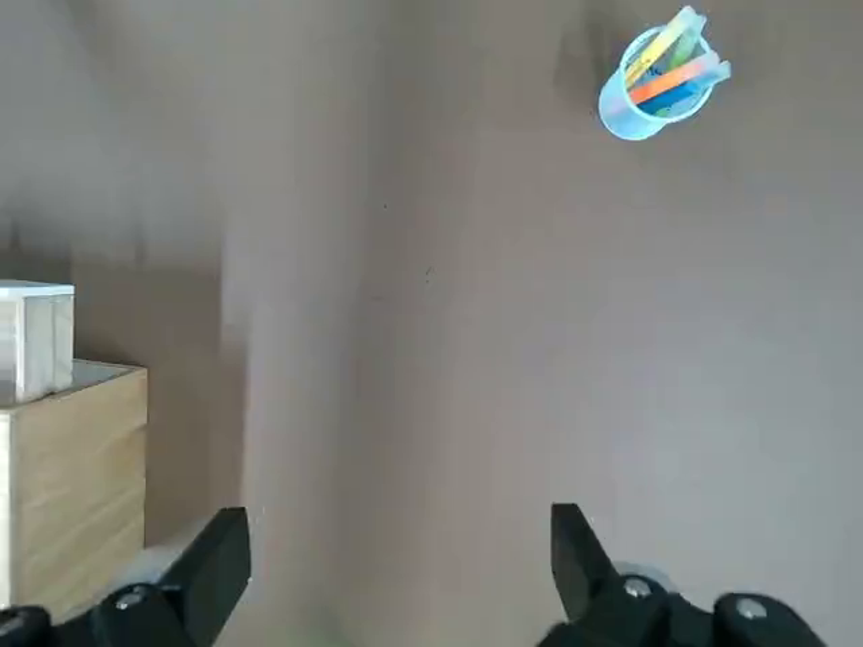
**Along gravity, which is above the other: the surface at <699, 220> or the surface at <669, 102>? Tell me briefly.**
It's the surface at <669, 102>.

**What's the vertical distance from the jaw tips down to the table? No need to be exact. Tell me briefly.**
The drop is 49 cm.

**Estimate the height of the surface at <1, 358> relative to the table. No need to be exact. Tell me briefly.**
It's 17 cm up.

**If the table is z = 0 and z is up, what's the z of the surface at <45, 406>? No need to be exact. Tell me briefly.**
Its height is 17 cm.

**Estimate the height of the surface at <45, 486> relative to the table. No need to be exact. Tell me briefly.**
It's 17 cm up.

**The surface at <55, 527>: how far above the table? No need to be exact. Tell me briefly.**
It's 16 cm up.

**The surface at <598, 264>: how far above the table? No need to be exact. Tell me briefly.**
It's 0 cm up.

